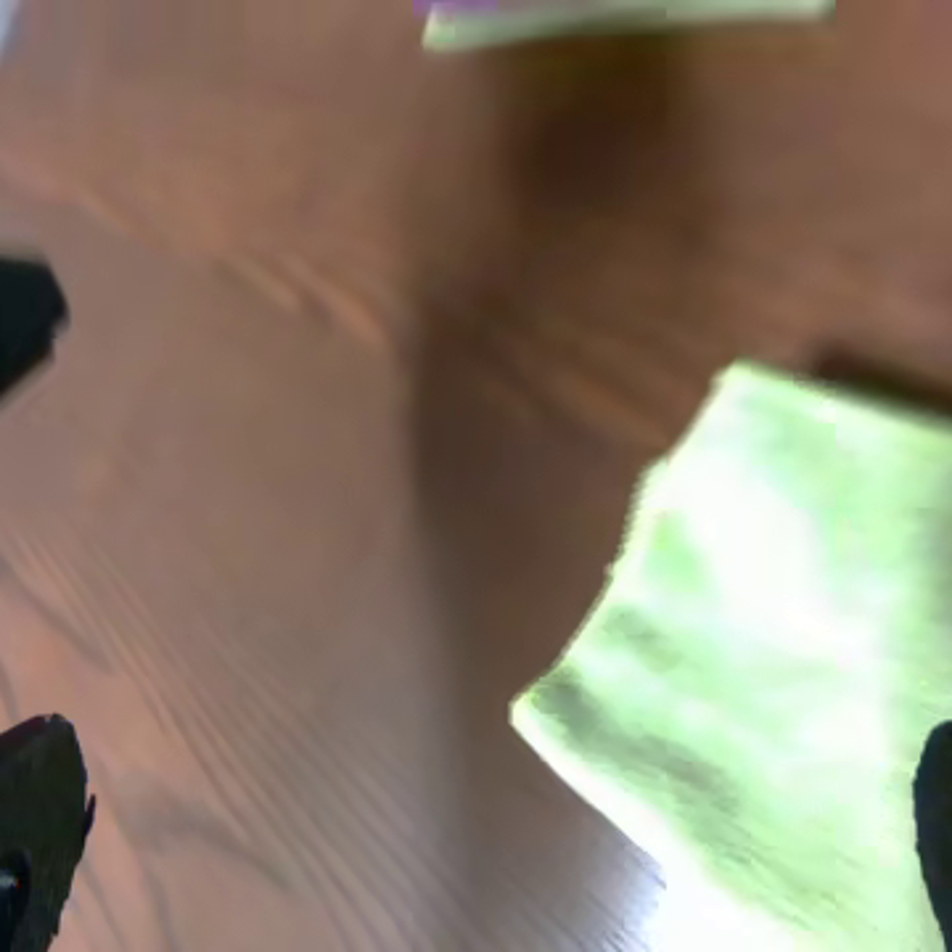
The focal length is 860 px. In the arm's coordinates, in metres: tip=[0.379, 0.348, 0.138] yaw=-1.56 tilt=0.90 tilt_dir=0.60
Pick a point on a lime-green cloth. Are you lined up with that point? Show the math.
Lime-green cloth: pixel (887, 577)
Spot straight below the gripper: (811, 752)
Offset right in the picture ≈ 0.019 m
Offset up in the picture ≈ 0.039 m
Picture right, in the arm's axes = (cos(yaw), sin(yaw)) = (cos(-1.56), sin(-1.56)) = (0.011, -1.000)
Picture up, in the arm's axes = (-sin(yaw), cos(yaw)) = (1.000, 0.011)
Move = offset right × picture right + offset up × picture up = 0.019 × (0.011, -1.000) + 0.039 × (1.000, 0.011) = (0.039, -0.019) m
Target = tip + move = (0.379, 0.348) + (0.039, -0.019) = (0.418, 0.329) m
Length of the move = √(0.039² + (-0.019)²) = 0.043 m
Lined up (within 0.02 m)? 0.043 ≥ 0.02, so no
